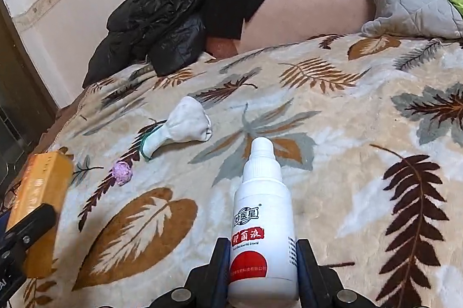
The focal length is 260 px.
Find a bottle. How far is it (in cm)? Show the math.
Pixel: (261, 225)
Opposite edges: (232, 224), (294, 225)
Size in the image = √((294 - 232)² + (225 - 224)²) = 62 px
Actual size ≈ 2.7 cm
Depth = focal length × actual size / size in the image = 260 × 2.7 / 62 = 11.3 cm
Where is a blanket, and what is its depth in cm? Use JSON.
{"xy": [413, 124], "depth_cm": 25.9}
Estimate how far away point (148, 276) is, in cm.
20.5
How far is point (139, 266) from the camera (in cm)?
21.5
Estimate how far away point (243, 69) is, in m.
0.504
